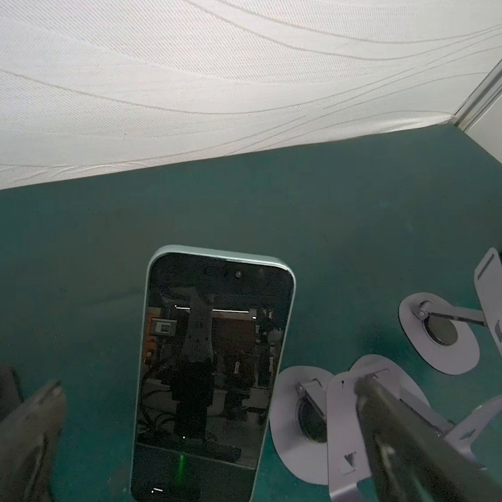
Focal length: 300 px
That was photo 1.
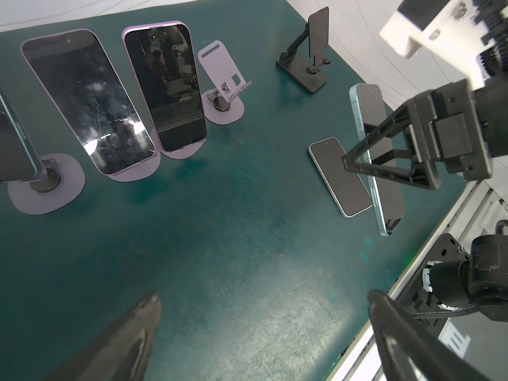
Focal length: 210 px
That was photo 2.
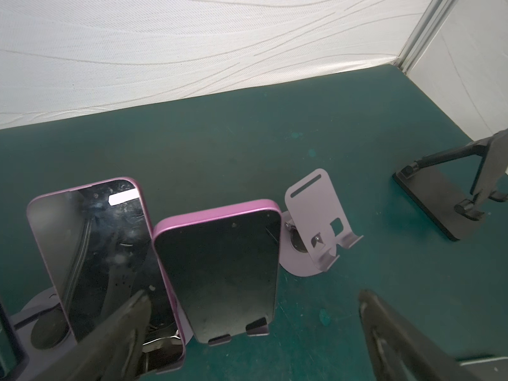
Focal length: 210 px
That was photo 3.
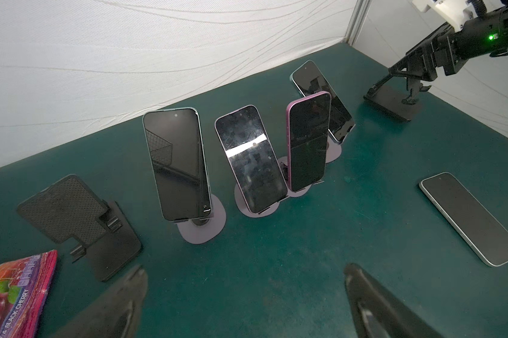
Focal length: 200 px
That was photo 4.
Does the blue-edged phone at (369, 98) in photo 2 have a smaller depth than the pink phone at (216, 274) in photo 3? nope
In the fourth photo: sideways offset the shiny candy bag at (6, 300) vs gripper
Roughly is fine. 314 mm left
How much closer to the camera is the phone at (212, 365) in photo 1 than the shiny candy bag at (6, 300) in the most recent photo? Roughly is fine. 117 mm
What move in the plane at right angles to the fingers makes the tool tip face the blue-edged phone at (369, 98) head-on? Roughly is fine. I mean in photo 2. 108 mm right, 63 mm up
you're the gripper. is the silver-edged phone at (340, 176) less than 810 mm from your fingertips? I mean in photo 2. yep
